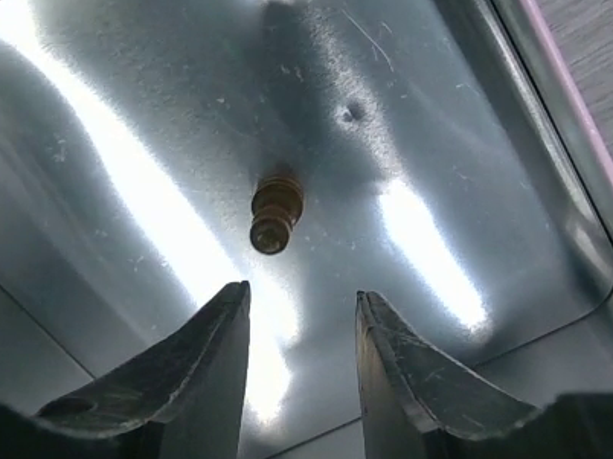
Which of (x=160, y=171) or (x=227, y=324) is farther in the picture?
(x=160, y=171)

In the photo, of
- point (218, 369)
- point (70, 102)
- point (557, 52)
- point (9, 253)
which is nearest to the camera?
point (218, 369)

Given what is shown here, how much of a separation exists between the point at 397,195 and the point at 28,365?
0.154m

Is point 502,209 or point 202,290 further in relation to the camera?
point 202,290

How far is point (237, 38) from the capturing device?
0.166 m

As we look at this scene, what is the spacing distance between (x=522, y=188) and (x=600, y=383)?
0.082 meters

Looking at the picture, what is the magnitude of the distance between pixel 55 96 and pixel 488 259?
14.2 cm

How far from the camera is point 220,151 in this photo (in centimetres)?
18.1

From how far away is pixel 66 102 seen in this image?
0.177m

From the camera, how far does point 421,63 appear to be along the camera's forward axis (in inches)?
6.50

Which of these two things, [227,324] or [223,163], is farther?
[223,163]

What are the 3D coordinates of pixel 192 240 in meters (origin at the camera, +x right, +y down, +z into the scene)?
(-0.037, 0.004, 0.195)

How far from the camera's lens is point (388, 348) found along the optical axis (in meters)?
0.103

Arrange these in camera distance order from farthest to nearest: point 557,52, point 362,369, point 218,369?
1. point 557,52
2. point 362,369
3. point 218,369

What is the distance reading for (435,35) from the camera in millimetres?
162

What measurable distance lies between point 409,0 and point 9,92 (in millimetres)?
118

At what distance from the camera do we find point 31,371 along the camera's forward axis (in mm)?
228

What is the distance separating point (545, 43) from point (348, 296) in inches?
3.86

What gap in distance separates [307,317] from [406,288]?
0.035 metres

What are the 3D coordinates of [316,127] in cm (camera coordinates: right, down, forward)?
(0.3, -3.0, 17.6)

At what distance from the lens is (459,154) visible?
6.93 inches

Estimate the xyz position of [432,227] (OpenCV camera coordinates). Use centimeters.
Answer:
(4.0, 0.0, 18.8)

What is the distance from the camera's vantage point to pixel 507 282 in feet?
0.638
